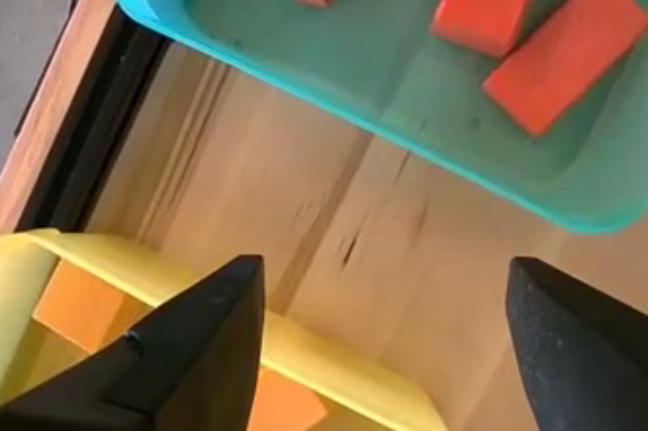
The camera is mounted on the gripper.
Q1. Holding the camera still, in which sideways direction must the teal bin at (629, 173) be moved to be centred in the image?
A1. left

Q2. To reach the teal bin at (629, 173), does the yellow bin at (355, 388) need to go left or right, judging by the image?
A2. right

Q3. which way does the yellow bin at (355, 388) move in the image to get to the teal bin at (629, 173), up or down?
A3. up

